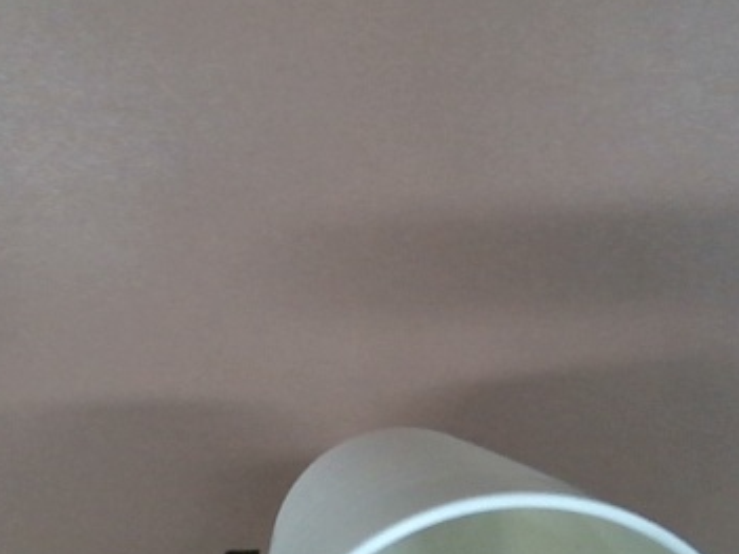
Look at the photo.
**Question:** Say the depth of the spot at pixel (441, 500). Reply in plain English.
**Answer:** It's about 11.4 centimetres away.

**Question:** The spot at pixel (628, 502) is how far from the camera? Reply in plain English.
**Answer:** Approximately 26.5 centimetres.

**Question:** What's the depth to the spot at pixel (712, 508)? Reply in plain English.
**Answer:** Approximately 26.8 centimetres.

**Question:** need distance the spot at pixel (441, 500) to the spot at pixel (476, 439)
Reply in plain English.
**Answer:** Straight line: 14.8 centimetres.

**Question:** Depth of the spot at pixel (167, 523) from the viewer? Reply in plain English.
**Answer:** Roughly 25.3 centimetres from the viewpoint.

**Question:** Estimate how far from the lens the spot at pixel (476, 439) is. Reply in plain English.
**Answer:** I'd say 25.9 centimetres.

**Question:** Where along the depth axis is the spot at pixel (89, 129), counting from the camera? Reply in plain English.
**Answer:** About 23.9 centimetres from the camera.

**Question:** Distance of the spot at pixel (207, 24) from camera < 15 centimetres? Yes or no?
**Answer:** No

